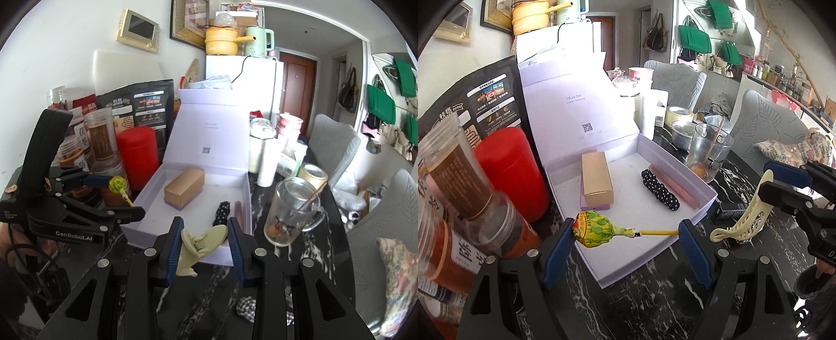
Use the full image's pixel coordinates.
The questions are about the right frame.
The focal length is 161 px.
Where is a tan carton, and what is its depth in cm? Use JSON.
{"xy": [596, 180], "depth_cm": 24.9}
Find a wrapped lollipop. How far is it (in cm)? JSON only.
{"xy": [596, 231], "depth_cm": 9.7}
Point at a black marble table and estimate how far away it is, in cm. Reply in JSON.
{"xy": [653, 300], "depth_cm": 16.9}
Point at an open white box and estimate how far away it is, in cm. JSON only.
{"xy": [703, 187], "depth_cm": 25.5}
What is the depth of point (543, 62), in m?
0.261
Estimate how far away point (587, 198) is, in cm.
23.6
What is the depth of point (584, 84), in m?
0.336
